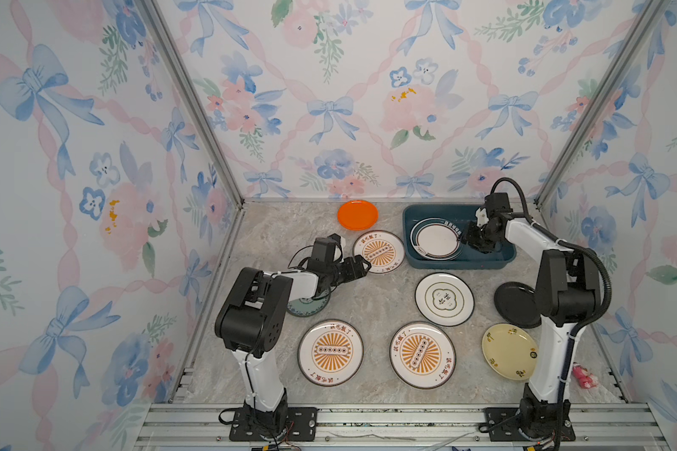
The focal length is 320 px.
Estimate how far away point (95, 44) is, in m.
0.62
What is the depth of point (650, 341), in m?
0.77
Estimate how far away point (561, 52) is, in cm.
85.6
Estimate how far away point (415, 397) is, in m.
0.80
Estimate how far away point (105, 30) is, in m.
0.65
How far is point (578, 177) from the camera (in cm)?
106.0
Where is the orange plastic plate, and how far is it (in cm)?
(354, 215), 118.3 cm
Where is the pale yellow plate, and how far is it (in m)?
(510, 351), 0.862 m
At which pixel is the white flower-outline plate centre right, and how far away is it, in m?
(442, 299), 0.963 m
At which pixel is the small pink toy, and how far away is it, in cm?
(587, 380), 79.3 cm
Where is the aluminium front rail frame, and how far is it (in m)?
(349, 437), 0.741 m
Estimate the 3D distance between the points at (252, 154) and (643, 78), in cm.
116.0
